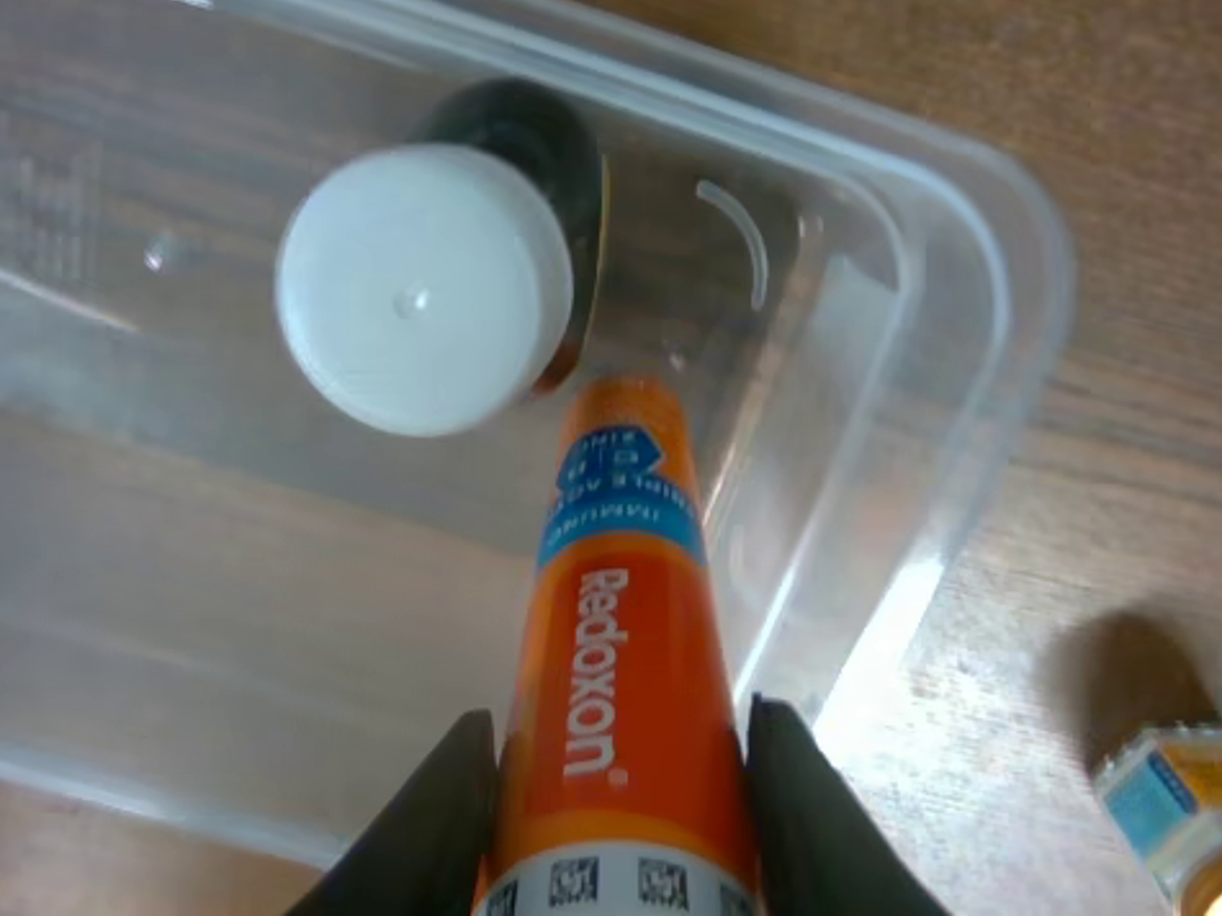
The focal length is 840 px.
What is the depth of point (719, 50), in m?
0.18
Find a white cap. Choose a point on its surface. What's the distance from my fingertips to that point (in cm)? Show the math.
Where the fingertips would meet: at (588, 757), depth ≈ 9.5 cm
White cap: at (423, 261), depth ≈ 8.4 cm
Forward = object depth - fingertip depth = 8.4 - 9.5 = -1.1 cm
Right of the fingertips ≈ -1.7 cm
Down from the fingertips ≈ -5.4 cm
Distance = sqrt(forward^2 + right^2 + down^2) = sqrt((-1.1)^2 + (-1.7)^2 + (-5.4)^2) = 5.8 cm
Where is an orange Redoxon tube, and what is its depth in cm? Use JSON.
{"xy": [623, 829], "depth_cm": 7.1}
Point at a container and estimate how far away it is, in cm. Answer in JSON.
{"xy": [153, 590], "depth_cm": 24.1}
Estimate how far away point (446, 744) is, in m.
0.08
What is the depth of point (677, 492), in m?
0.12
